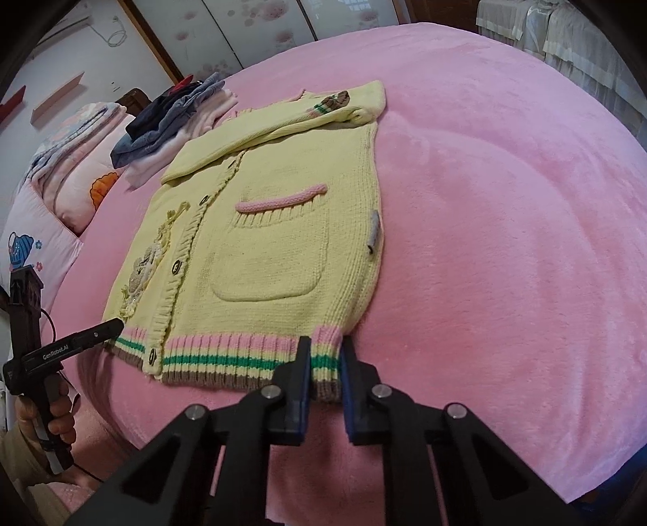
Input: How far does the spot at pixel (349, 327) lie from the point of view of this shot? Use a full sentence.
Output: The camera is separated from the spot at pixel (349, 327) by 11.3 centimetres.
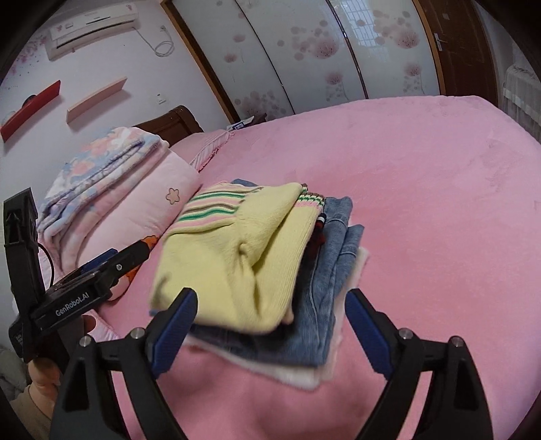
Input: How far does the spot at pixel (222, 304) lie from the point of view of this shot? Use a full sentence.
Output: The camera is separated from the spot at pixel (222, 304) by 16.0 centimetres.
